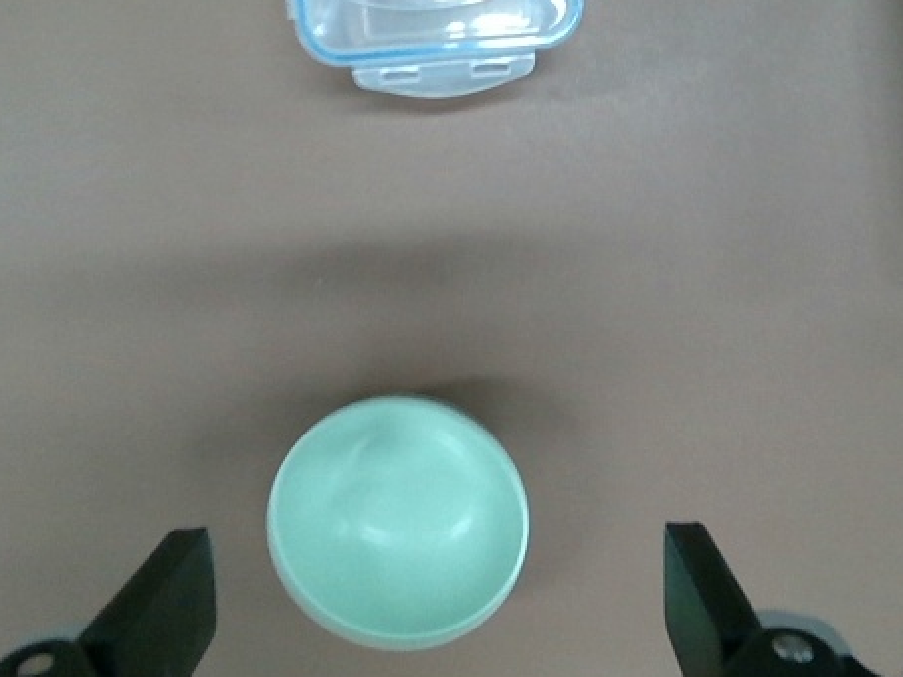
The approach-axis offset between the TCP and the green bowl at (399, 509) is 25.9 cm.
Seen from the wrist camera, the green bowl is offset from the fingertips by 3.8 cm left.
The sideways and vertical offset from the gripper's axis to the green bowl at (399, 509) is 3.8 cm left and 11.2 cm down.
